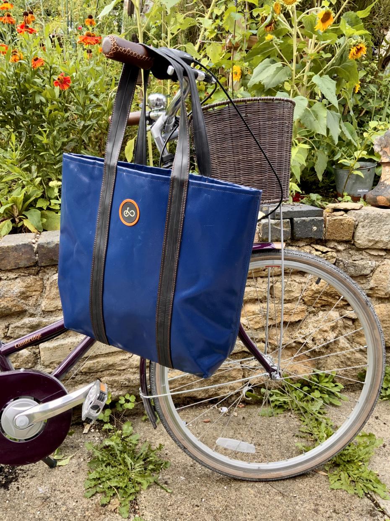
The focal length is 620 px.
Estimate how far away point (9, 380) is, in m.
1.767
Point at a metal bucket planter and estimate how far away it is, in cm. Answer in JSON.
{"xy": [355, 180], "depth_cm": 266.9}
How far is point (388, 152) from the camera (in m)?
2.498
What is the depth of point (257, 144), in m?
1.607
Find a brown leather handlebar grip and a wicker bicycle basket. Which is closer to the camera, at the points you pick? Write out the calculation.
Brown leather handlebar grip: at (127, 52), depth ≈ 142.6 cm
Wicker bicycle basket: at (245, 148), depth ≈ 165.7 cm
Depths: 142.6 < 165.7
Answer: brown leather handlebar grip
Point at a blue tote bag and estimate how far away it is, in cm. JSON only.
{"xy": [154, 247], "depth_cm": 147.9}
